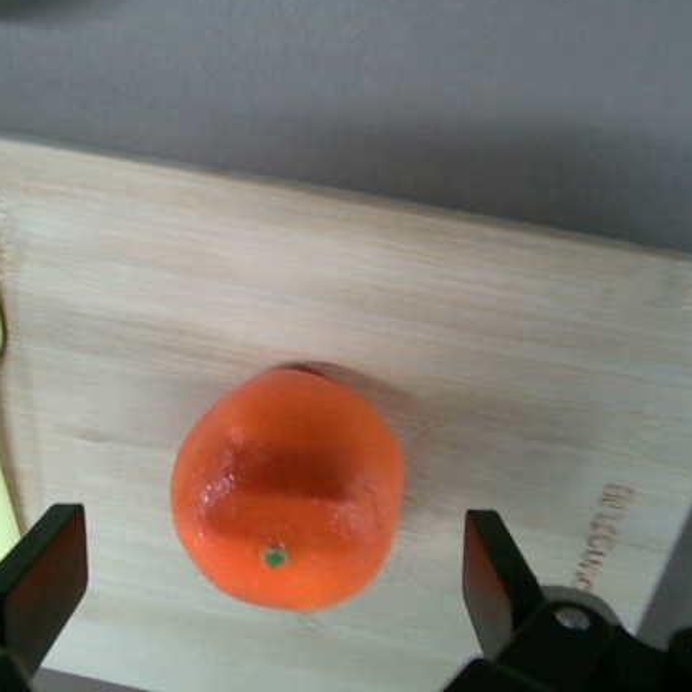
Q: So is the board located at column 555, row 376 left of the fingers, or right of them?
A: Confirmed: right.
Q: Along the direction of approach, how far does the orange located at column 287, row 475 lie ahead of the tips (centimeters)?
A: 2.2 cm ahead.
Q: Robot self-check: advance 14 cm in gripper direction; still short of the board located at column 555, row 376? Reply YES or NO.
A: NO
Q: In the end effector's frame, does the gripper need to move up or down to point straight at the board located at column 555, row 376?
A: It's up in the gripper's frame.
